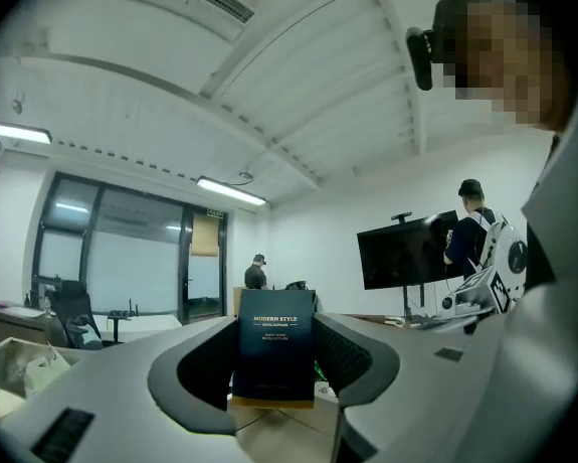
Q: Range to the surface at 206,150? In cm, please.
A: 187.5cm.
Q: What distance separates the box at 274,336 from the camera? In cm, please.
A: Estimated at 9.5cm.
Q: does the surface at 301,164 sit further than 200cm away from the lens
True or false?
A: true
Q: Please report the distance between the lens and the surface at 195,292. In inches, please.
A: Roughly 96.8in from the viewpoint.
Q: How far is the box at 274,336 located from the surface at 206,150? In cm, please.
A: Close to 246.4cm.
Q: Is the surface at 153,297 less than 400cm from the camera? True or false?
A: true
